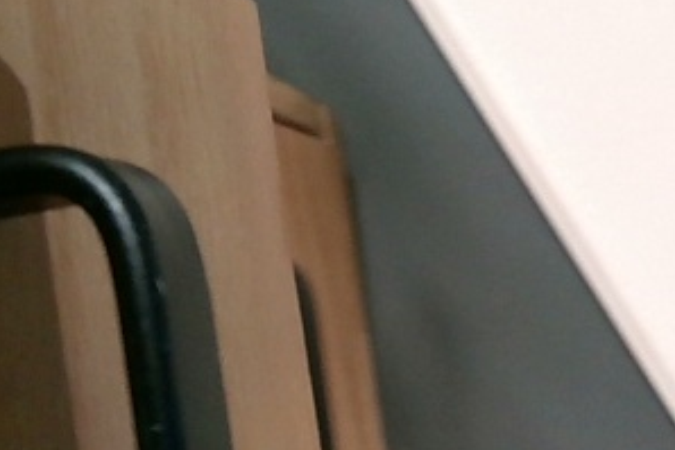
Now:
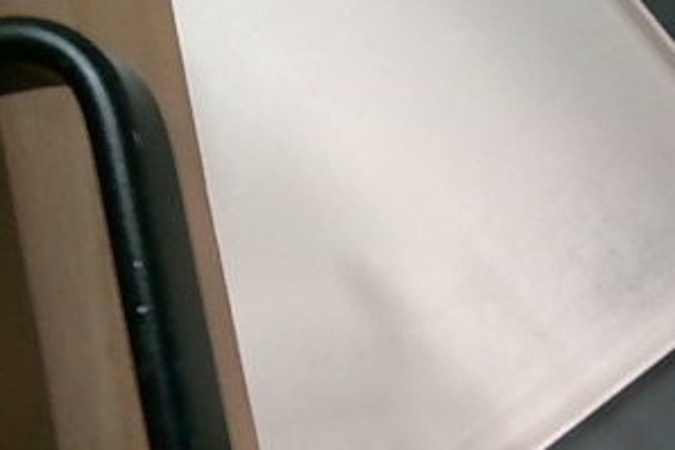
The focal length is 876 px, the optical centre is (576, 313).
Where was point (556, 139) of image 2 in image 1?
out of view
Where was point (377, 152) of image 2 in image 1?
out of view
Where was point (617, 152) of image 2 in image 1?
out of view
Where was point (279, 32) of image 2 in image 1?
out of view
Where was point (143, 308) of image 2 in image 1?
moved
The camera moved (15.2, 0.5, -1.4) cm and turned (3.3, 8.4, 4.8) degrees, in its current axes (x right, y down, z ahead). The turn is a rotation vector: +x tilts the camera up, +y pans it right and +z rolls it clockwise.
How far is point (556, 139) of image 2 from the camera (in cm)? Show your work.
Match in image 1: out of view, so can't triangulate
Estimated depth ≈ 39.4 cm
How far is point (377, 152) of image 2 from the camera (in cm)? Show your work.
Match in image 1: out of view, so can't triangulate
Estimated depth ≈ 39.6 cm
